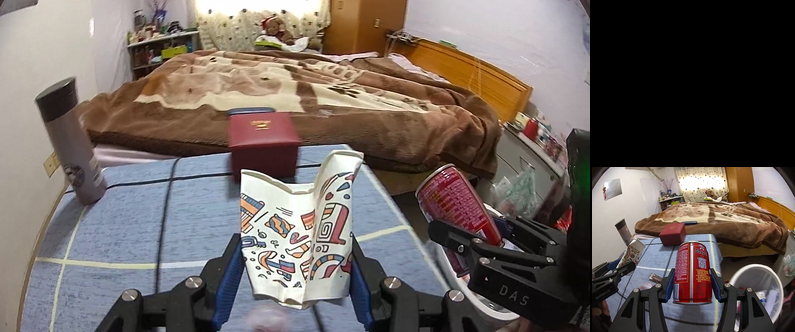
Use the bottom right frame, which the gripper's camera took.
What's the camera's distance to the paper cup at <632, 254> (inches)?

4.8 in

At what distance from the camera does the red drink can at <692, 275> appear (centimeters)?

8.1 cm

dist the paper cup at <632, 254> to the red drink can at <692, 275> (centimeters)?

12.4 cm

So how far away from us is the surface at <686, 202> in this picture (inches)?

56.7 in

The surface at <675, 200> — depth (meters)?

1.920 m

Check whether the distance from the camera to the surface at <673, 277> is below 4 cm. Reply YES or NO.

NO

